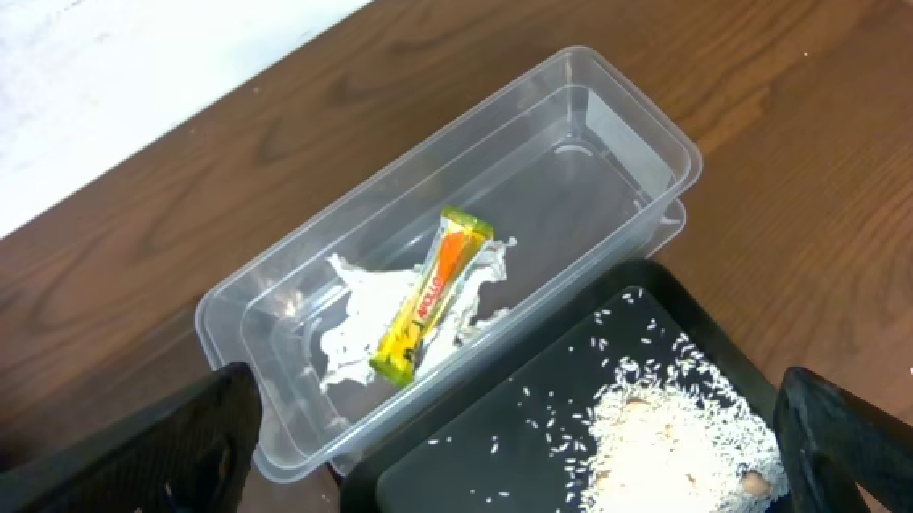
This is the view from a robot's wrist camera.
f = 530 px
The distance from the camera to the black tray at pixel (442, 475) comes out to 36.7 cm.
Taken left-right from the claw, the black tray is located 5.0 cm to the left.
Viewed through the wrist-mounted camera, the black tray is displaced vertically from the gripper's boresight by 24.4 cm down.
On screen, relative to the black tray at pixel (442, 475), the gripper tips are higher.
